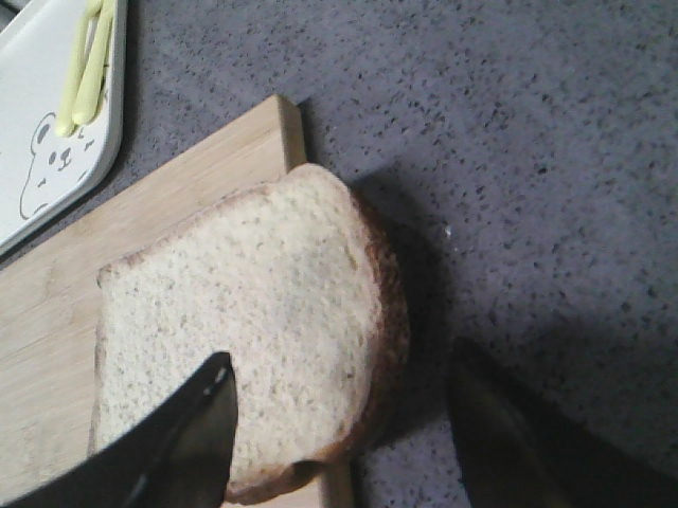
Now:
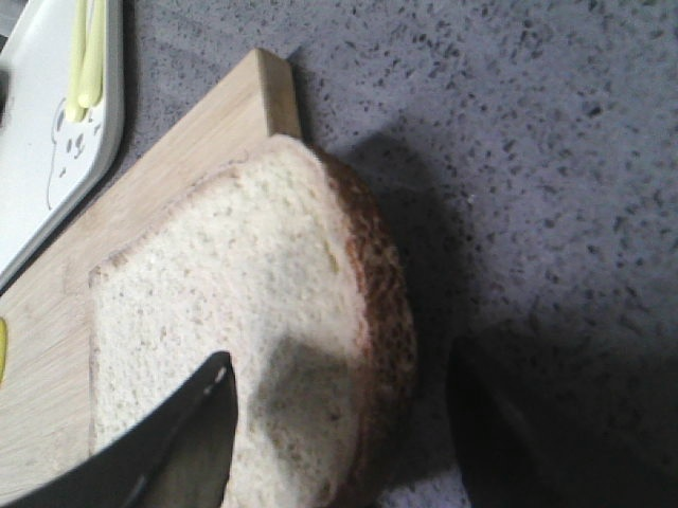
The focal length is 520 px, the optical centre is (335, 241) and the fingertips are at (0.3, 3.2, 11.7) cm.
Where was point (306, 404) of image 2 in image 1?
[325, 368]
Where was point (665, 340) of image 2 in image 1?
[582, 326]
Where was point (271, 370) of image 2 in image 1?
[294, 344]
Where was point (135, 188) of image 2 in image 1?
[140, 200]
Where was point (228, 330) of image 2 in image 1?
[252, 315]
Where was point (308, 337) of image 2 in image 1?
[329, 316]
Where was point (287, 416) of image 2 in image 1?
[307, 378]
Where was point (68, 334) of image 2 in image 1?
[49, 333]
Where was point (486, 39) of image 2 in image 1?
[467, 112]
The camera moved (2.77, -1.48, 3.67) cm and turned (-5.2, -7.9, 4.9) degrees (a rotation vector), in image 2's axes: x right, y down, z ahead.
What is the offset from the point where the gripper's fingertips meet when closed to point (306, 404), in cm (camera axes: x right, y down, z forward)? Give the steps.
In image 1: (325, 368)
Lens distortion: small
With the camera's turn undone = (325, 368) rotated by (5.2, 7.9, -4.9) degrees = (405, 317)
Parallax in x = 405 − 306 = 99 px
Pixels from centre = 405 − 335 = 70 px
Depth = (focal length × move right − pixels from centre × move ahead) / parallax = (520 × 2.77 − 70 × 3.67) / 99 = (1440.4 − 256.9) / 99 = 1183.5 / 99 = 12.0 cm
Right of the camera = (x − centre x) × depth / focal length = (306 − 335) × 12.0 / 520 = -0.7 cm
Down from the camera = (y − centre y) × depth / focal length = (404 − 241) × 12.0 / 520 = 3.8 cm
From the fingertips = (right, down, depth) − fingertips = (-0.7, 3.8, 12.0) − (0.3, 3.2, 11.7) = (-1.0, 0.6, 0.3) cm
Between the fingers? yes
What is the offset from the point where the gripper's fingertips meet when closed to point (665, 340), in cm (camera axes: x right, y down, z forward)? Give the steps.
In image 1: (582, 326)
Lens distortion: small
With the camera's turn undone = (582, 326) rotated by (5.2, 7.9, -4.9) degrees = (679, 257)
Parallax in y = 257 − 340 = -83 px
Pixels from centre = 257 − 241 = 16 px
Depth = (focal length × move down − pixels from centre × move ahead) / parallax = (520 × (-1.48) − 16 × 3.67) / (-83) = (-769.6 − 58.72) / (-83) = -828.32 / (-83) = 10.0 cm
Right of the camera = (x − centre x) × depth / focal length = (665 − 335) × 10.0 / 520 = 6.3 cm
Down from the camera = (y − centre y) × depth / focal length = (340 − 241) × 10.0 / 520 = 1.9 cm
From the fingertips = (right, down, depth) − fingertips = (6.3, 1.9, 10.0) − (0.3, 3.2, 11.7) = (6.0, -1.3, -1.7) cm
Between the fingers? no
